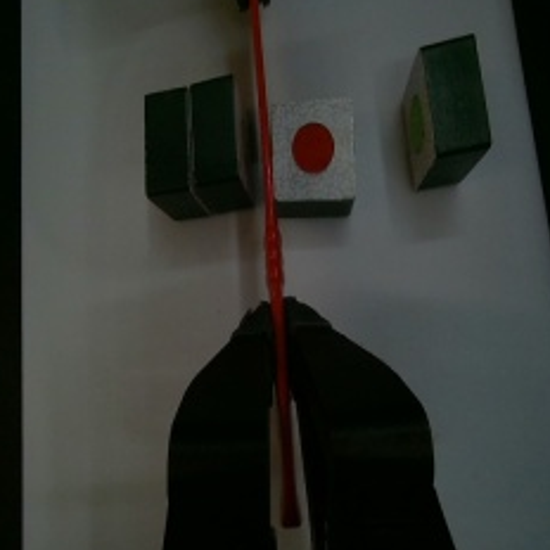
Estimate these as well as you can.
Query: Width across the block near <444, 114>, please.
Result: 3.5 cm
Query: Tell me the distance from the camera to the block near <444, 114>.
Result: 14.4 cm
